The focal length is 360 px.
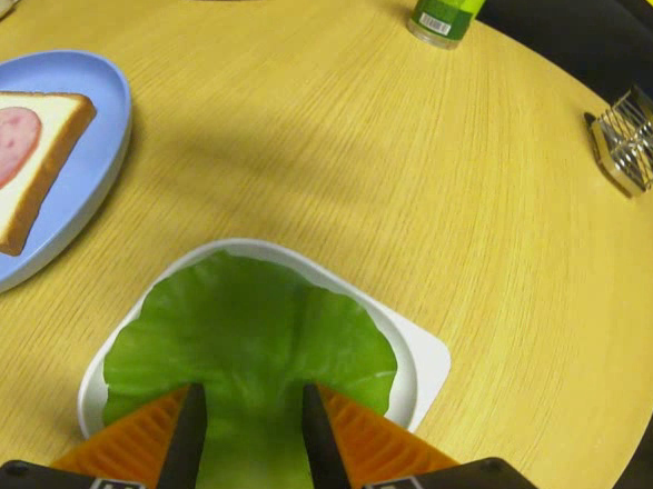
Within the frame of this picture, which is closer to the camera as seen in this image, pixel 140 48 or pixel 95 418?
pixel 95 418

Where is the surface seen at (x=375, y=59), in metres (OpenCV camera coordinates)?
(0.050, -0.183, 0.278)

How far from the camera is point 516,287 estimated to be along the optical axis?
0.663 ft

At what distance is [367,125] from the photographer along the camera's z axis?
23.5 cm

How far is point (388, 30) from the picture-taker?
31.3cm

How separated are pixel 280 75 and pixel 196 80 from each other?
0.06 m

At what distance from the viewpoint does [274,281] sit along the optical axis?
0.521 ft

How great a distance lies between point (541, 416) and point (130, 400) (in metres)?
0.22

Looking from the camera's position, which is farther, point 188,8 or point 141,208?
point 188,8

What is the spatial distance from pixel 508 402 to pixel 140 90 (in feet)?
1.07

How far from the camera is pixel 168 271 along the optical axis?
15.9 cm

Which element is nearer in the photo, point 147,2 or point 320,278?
point 320,278

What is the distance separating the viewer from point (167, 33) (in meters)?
0.25

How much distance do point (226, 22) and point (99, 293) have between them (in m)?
0.29

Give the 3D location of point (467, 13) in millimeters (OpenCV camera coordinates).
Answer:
(155, -258, 271)

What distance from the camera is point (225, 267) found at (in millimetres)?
156

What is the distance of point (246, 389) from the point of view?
13.8 cm
